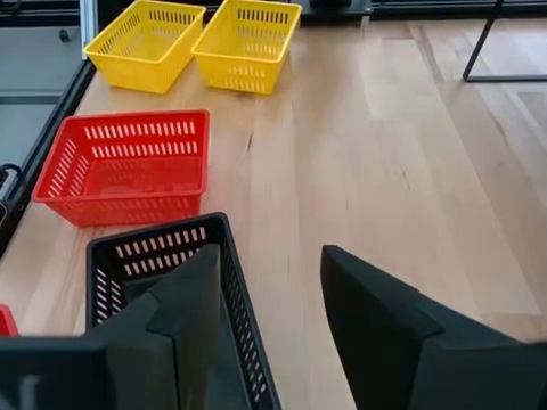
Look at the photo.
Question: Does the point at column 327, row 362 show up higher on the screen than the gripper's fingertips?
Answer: no

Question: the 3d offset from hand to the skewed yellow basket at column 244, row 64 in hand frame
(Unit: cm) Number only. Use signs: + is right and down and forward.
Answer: [-0.1, -5.8, 39.1]

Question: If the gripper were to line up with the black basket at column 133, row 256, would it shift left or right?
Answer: left

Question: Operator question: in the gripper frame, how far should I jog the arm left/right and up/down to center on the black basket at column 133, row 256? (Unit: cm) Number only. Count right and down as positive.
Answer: [-9.6, 9.3]

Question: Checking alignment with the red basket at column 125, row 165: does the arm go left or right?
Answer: left

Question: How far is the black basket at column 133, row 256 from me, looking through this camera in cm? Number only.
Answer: 31.1

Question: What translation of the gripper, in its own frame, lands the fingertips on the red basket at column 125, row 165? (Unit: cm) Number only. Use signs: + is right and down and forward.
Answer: [-13.4, 4.8, 30.8]

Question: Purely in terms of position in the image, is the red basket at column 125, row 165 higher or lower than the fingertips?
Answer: higher

